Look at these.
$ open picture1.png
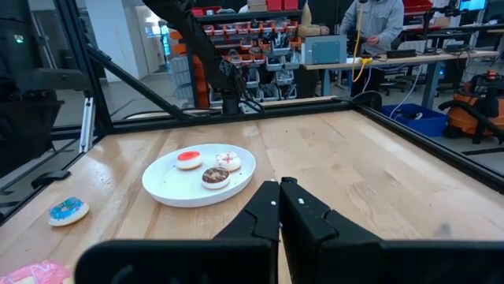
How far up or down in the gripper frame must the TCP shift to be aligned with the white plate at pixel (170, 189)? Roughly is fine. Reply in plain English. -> The vertical component of the white plate at pixel (170, 189)'s offset from the gripper axis, in the wrist image, is 168 mm down.
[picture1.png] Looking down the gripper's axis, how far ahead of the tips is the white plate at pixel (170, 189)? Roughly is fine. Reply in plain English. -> Measured along the approach axis, the fingertips are short of the white plate at pixel (170, 189) by 277 mm.
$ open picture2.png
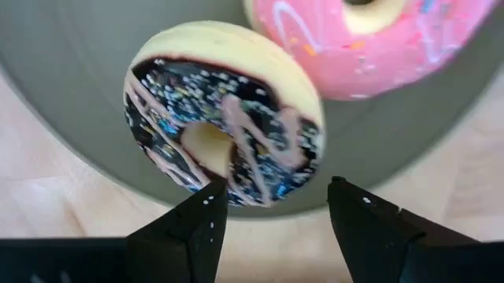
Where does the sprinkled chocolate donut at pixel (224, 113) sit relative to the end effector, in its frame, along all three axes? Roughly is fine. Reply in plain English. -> Measured from the fingertips in the gripper frame, the sprinkled chocolate donut at pixel (224, 113) lies 20 mm left, 35 mm up and 14 mm back.
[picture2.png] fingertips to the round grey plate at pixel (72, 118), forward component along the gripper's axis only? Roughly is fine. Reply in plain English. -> Along the tool axis, the round grey plate at pixel (72, 118) sits beyond the tool tip by 17 mm.
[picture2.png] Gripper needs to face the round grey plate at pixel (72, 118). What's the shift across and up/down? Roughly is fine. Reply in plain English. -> The in-plane displacement between the gripper axis and the round grey plate at pixel (72, 118) amounts to 95 mm left and 25 mm up.
